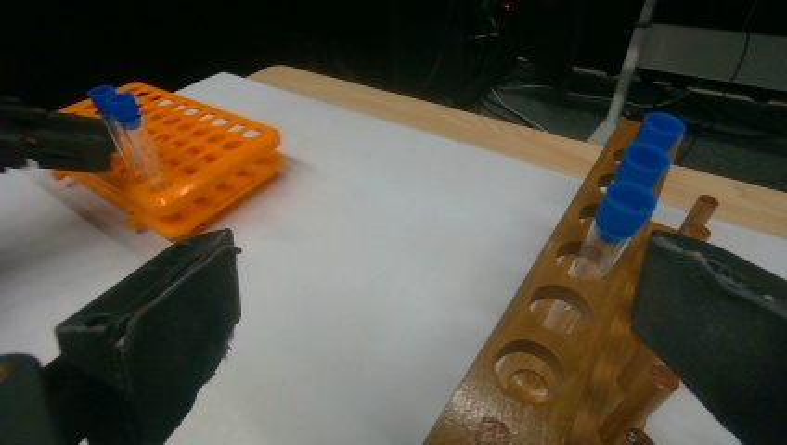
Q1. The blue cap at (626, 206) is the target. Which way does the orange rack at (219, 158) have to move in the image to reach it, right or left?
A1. right

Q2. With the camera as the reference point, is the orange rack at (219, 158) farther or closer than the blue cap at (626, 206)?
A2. farther

